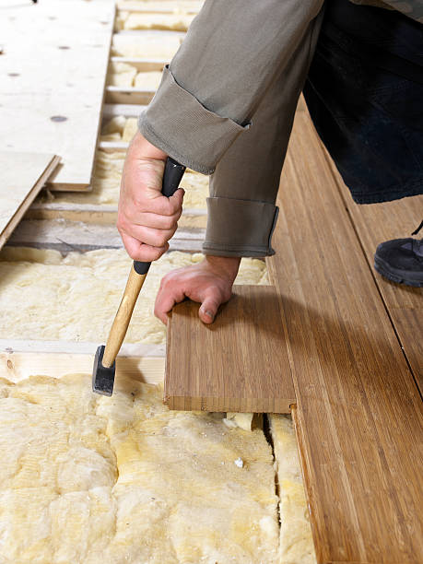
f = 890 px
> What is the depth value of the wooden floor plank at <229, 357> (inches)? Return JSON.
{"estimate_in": 46.8}
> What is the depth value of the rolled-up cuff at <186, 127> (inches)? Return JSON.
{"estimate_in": 39.7}
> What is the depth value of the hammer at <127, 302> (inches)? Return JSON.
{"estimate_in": 44.7}
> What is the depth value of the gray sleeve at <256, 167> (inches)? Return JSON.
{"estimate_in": 50.6}
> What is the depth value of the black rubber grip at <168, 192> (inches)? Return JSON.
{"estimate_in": 41.6}
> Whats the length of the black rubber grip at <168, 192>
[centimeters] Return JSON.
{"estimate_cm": 13.8}
